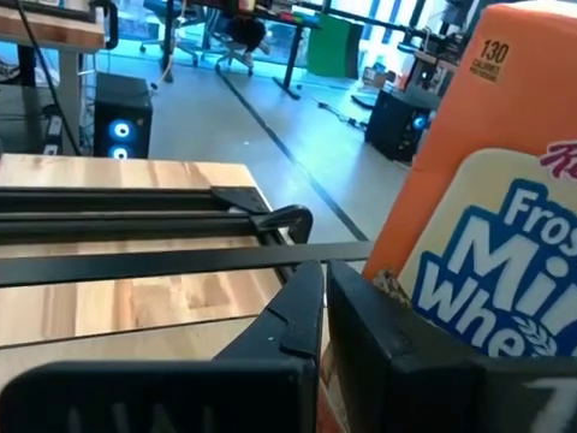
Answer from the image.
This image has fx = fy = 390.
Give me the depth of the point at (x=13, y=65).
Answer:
It's 237.3 cm away.
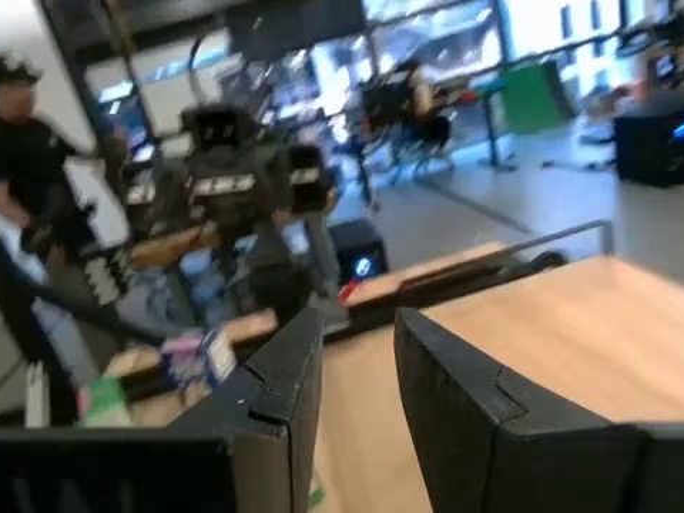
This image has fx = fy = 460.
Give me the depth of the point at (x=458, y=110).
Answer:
It's 429.3 cm away.
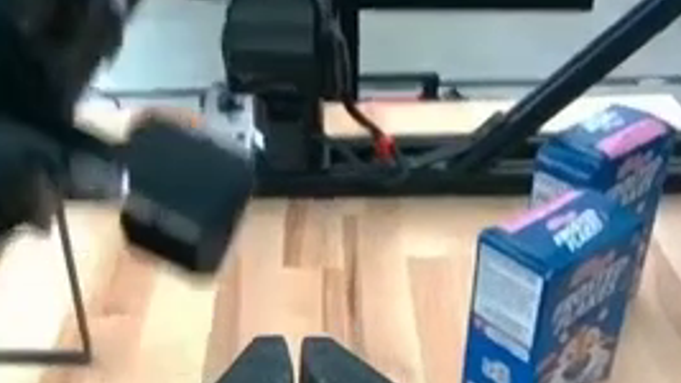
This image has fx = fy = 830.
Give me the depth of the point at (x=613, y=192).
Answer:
It's 49.1 cm away.
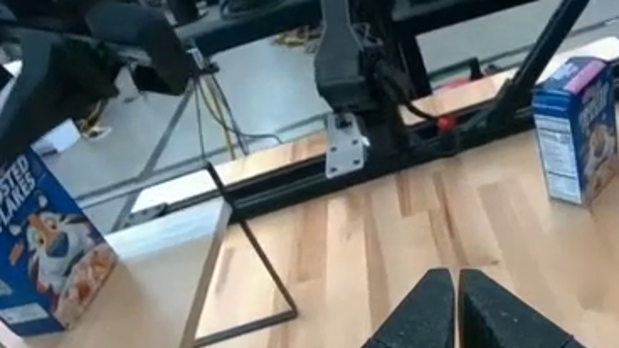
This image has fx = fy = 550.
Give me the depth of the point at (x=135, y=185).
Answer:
It's 316.7 cm away.
